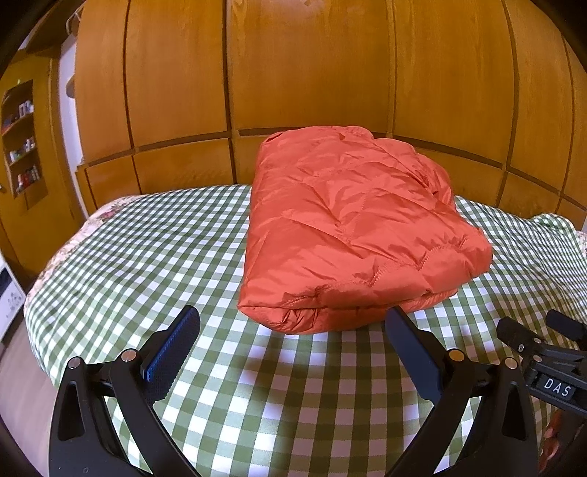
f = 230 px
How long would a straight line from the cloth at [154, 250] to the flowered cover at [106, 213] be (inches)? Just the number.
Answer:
11.9
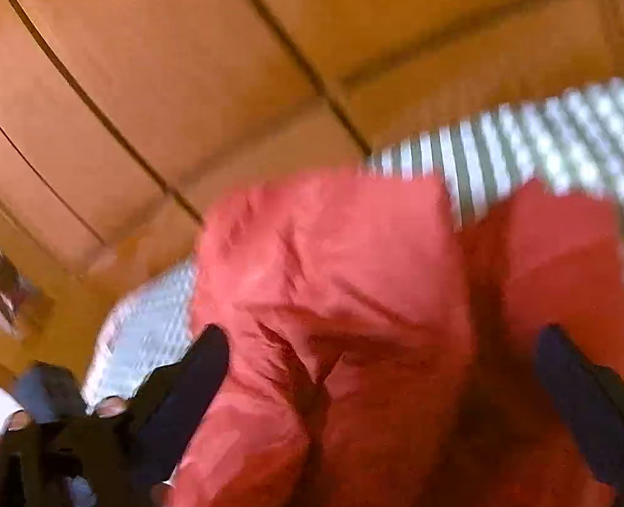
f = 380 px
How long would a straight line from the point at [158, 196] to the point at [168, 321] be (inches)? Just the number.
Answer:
10.6
